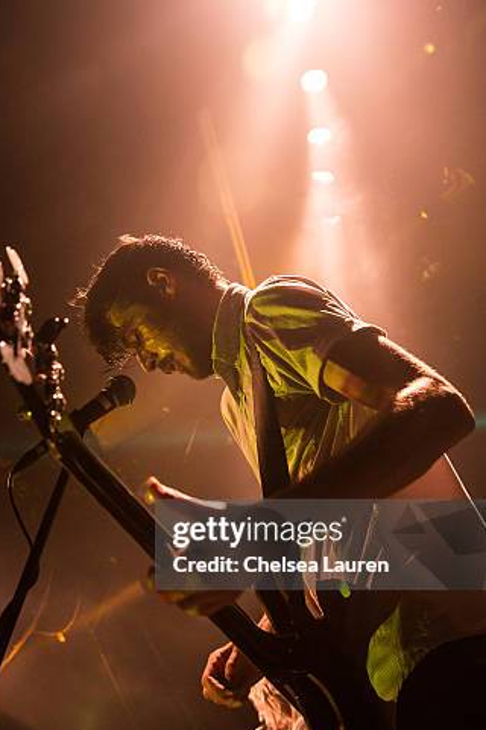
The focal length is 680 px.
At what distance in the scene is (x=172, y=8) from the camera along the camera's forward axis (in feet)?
11.2

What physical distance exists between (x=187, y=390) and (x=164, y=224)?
1.06m

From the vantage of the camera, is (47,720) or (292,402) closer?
(292,402)

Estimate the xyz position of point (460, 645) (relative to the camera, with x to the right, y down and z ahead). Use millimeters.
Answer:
(387, 498, 1196)

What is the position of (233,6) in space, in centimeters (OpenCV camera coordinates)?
(-5, -178, 344)

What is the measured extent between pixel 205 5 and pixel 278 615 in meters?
3.18

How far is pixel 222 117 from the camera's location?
12.8ft

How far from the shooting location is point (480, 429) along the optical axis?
4015 mm

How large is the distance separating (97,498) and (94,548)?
3736 mm

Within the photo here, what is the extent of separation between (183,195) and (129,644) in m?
3.05

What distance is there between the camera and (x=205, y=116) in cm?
388

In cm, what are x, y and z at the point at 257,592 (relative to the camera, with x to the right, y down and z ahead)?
(2, 38, 111)

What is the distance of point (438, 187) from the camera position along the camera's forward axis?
3.96m

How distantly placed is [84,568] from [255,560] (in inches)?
157

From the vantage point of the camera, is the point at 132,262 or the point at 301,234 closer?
the point at 132,262

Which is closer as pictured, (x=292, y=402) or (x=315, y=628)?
(x=315, y=628)

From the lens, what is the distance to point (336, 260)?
4320mm

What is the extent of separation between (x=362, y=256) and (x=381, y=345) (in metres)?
3.23

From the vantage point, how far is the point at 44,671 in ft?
14.9

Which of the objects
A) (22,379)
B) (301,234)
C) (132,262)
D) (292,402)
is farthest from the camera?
(301,234)

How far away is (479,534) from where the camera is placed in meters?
1.34

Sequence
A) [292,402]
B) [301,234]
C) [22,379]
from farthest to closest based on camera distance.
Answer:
[301,234], [292,402], [22,379]

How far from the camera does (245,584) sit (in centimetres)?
93
